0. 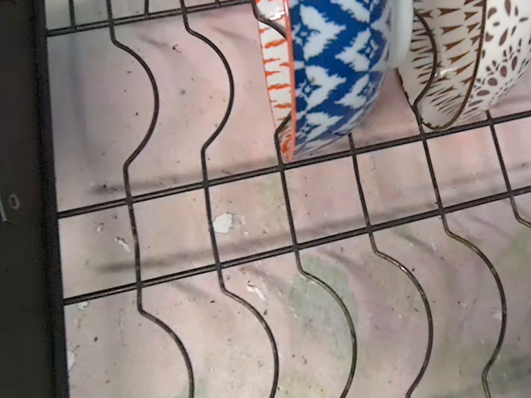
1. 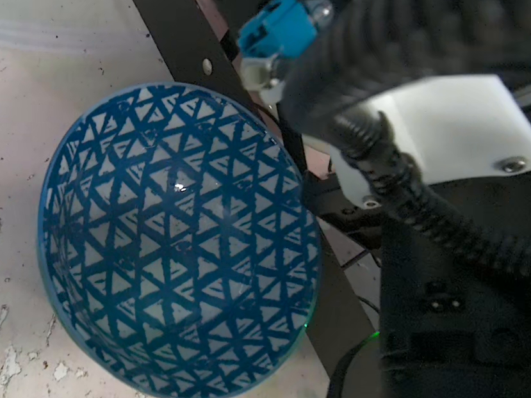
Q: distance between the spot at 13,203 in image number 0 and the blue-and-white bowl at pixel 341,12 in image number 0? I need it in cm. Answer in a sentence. That's roughly 14.3 centimeters.
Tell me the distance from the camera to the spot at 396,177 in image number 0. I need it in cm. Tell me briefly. Looks like 23.8 centimeters.
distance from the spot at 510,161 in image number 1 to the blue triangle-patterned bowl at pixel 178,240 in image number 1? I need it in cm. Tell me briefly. 13.6 centimeters
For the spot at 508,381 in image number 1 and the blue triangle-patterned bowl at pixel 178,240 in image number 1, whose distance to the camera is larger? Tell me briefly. The blue triangle-patterned bowl at pixel 178,240 in image number 1.
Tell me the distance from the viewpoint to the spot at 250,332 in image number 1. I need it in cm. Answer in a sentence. I'd say 18.6 centimeters.
